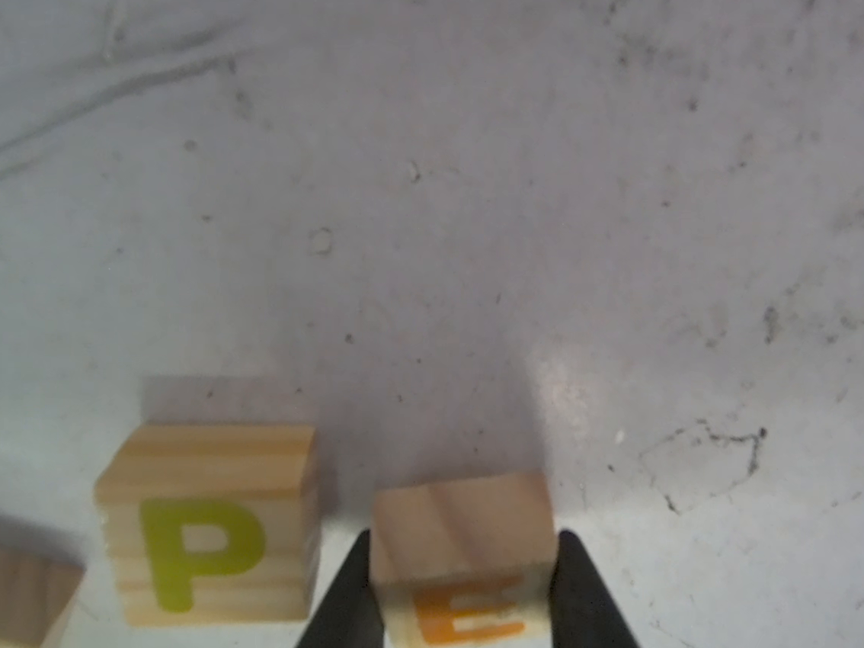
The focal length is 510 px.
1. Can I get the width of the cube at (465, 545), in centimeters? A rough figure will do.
Somewhere near 3 cm.
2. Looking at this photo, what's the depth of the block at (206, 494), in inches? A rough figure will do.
3 in from the camera.
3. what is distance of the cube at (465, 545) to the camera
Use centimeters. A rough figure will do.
Its depth is about 8 cm.
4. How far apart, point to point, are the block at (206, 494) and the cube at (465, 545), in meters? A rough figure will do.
Around 0.04 m.
